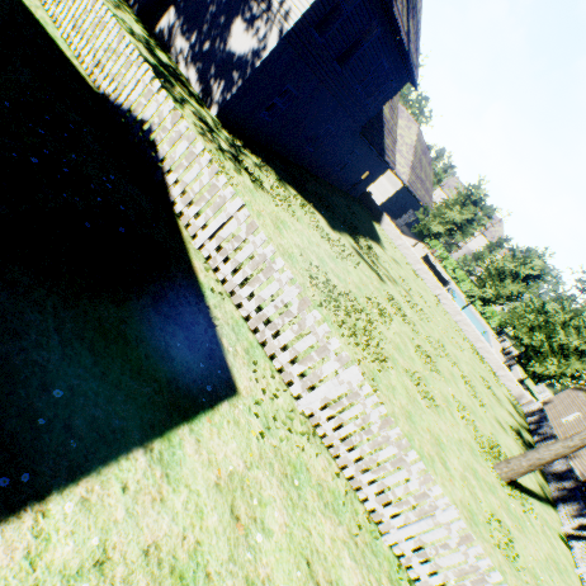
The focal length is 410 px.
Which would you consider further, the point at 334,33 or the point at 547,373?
the point at 547,373

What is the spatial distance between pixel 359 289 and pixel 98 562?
13159 mm

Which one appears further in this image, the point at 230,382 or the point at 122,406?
the point at 230,382

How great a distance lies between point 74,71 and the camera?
8264mm

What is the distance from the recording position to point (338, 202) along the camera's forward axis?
2471 cm

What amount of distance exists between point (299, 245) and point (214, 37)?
8414mm

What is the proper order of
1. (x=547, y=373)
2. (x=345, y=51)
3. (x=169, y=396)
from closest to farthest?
(x=169, y=396), (x=345, y=51), (x=547, y=373)

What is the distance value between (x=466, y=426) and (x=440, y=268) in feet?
156

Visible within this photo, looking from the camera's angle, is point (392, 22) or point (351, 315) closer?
point (351, 315)

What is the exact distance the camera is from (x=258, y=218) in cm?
1154

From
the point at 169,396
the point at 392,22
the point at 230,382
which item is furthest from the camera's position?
the point at 392,22

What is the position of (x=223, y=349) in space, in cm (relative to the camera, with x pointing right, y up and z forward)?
(-111, -90, 637)

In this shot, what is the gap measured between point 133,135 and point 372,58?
13631 millimetres

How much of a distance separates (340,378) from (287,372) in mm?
950

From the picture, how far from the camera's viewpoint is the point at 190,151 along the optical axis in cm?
757

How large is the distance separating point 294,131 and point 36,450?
1817cm

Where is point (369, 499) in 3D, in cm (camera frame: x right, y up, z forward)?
(122, -334, 664)

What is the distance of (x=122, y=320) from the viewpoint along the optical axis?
5041mm

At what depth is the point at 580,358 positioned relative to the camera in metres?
31.2

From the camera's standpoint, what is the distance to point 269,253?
705 cm

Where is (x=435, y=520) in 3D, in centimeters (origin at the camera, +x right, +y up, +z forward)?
(212, -342, 622)

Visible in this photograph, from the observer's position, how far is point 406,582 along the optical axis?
6370mm

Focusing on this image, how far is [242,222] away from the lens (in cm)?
725
